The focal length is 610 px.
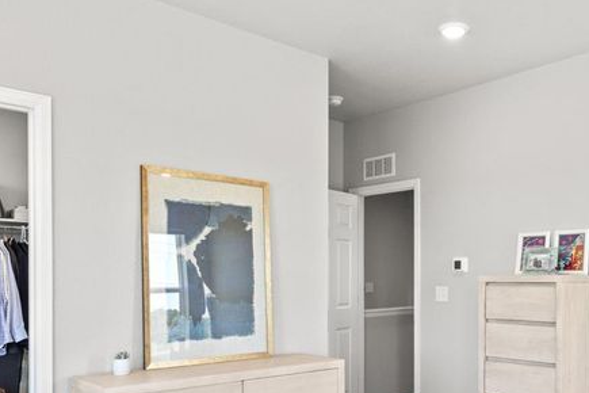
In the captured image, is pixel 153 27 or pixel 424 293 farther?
pixel 424 293

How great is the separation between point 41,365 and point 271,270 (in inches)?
49.7

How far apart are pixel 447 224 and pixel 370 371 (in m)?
1.74

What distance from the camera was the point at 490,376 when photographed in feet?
11.7

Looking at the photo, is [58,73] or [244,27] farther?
[244,27]

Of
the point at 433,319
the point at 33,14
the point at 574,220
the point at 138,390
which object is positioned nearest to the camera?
the point at 138,390

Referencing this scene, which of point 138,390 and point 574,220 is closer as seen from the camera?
point 138,390

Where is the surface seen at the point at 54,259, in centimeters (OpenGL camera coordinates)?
(-105, -30, -296)

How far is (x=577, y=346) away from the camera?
3.30 meters

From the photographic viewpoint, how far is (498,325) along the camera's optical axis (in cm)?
356

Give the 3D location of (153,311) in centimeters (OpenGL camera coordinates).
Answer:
(-68, -58, -315)

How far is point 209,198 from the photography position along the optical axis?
345cm

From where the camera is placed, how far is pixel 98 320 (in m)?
3.05

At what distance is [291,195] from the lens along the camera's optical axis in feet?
12.4

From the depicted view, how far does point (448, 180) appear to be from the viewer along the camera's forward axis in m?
4.52

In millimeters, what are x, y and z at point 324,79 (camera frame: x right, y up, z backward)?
(211, 727, -4010)

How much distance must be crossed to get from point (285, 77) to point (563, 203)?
1.92 m

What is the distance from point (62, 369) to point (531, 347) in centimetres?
246

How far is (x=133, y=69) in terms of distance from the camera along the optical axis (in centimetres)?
332

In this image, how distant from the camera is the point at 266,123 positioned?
12.3 feet

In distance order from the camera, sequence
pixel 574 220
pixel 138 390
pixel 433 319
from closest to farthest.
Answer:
pixel 138 390 → pixel 574 220 → pixel 433 319

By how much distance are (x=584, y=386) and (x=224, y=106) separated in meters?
2.64

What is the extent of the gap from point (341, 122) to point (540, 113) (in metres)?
1.98
